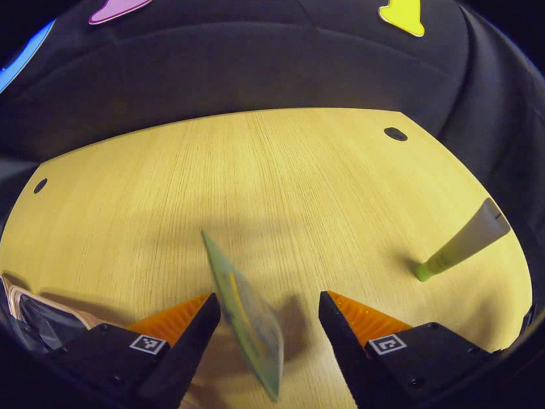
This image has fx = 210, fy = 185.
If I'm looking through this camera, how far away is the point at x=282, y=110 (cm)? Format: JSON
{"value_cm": 40.4}
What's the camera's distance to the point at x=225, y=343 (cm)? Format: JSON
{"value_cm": 14.4}
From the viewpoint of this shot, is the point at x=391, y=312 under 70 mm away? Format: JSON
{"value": false}
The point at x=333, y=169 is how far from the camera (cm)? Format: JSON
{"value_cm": 28.9}
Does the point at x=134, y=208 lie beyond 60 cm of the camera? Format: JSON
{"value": false}
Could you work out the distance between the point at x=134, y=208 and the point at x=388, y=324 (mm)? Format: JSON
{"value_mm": 303}
